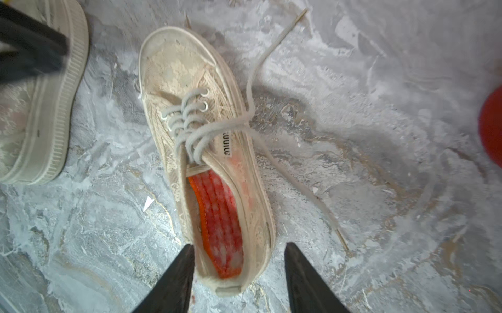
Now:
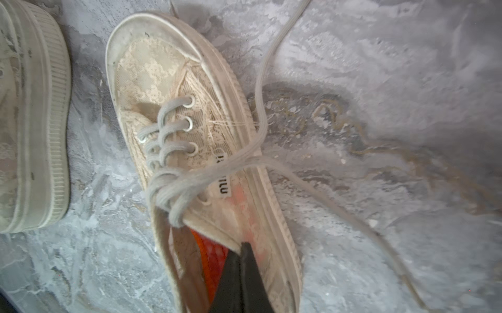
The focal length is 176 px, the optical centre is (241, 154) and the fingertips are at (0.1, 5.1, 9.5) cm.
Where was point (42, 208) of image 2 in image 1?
[40, 164]
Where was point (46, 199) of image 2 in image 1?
[45, 157]
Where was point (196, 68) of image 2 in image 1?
[212, 70]
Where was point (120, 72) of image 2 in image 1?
[151, 66]
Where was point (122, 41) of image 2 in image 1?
[157, 44]
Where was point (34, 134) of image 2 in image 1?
[47, 98]
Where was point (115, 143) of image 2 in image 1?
[120, 117]
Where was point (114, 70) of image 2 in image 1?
[146, 63]
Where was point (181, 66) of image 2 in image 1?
[201, 68]
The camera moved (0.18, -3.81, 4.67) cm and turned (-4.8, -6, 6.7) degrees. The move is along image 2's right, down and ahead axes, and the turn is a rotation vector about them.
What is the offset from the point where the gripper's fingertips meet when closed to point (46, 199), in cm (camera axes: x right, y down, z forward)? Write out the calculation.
In image 1: (45, 157)
Lens distortion: small
Without the rotation = (45, 157) rotated by (4.8, 6, -6.7) degrees = (83, 162)
Shift in x = 83 - 46 = 37 px
Pixels from centre = 83 - 241 = -158 px
Depth = (focal length × move right - pixels from centre × move ahead) / shift = (176 × 0.18 - (-158) × 4.67) / 37 = (31.68 - (-737.86)) / 37 = 769.54 / 37 = 20.8 cm
Right of the camera ≈ -23.1 cm
Down from the camera ≈ 5.1 cm
Offset = (right, down, depth) - fingertips = (-23.1, 5.1, 20.8) - (0.1, 5.1, 9.5) = (-23.2, 0.0, 11.3) cm
Between the fingers? no
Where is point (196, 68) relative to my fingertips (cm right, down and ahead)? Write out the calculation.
In image 1: (212, 70)
Lens distortion: small, but non-square pixels can throw off triangulation
Depth by eye ≈ 11.7 cm
Right of the camera ≈ -3.0 cm
Down from the camera ≈ -5.3 cm
Offset = (right, down, depth) - fingertips = (-3.0, -5.3, 11.7) - (0.1, 5.1, 9.5) = (-3.1, -10.4, 2.2) cm
Between the fingers? no
